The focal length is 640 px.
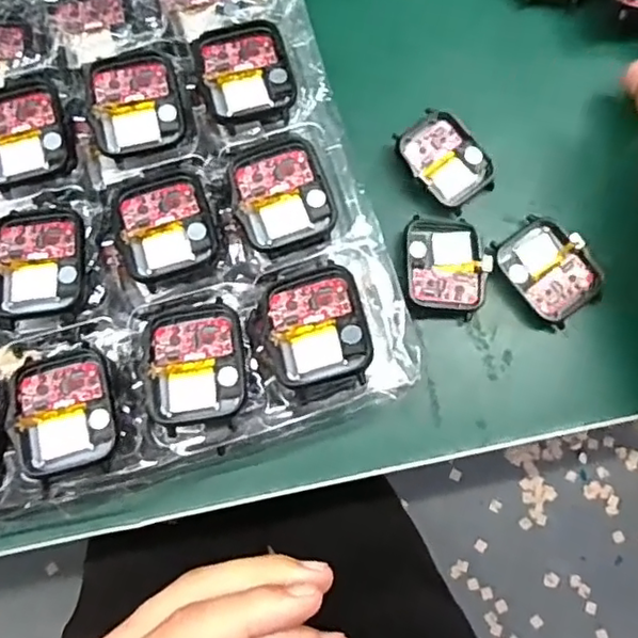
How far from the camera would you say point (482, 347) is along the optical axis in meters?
0.304

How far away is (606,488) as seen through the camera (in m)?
1.011

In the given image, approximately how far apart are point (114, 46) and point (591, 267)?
0.236 metres

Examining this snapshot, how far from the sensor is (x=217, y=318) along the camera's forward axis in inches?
9.54

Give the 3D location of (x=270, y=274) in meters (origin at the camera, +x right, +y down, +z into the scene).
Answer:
(-0.020, -0.018, 0.250)

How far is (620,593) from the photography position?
99.5 centimetres

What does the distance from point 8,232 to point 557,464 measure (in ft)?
3.093

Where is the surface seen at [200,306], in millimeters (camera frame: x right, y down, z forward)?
(-47, -5, 245)

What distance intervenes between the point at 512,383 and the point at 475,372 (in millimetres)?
18

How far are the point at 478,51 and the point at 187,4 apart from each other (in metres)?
0.150

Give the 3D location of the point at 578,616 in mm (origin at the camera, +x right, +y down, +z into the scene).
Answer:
(372, 428, 985)

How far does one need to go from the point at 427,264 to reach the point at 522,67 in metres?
0.119

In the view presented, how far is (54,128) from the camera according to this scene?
0.254 metres

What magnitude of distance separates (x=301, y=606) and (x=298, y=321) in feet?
0.318

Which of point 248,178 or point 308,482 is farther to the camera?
point 308,482

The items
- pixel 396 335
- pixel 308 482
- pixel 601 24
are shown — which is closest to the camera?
pixel 396 335

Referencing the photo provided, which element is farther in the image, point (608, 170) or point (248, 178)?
point (608, 170)

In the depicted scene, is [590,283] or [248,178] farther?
[590,283]

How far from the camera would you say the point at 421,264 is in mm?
299

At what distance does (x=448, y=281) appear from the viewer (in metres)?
0.299

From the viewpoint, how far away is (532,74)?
0.329 metres

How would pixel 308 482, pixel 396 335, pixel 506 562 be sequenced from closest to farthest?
1. pixel 396 335
2. pixel 308 482
3. pixel 506 562

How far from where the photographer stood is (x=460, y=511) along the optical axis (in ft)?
3.266
